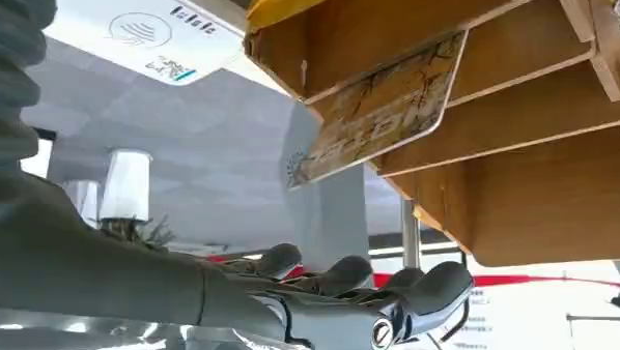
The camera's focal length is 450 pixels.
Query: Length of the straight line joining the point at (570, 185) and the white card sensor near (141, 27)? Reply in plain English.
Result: approx 222 millimetres
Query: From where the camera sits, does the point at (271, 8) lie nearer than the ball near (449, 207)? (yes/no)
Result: The camera can't see the ball from here.
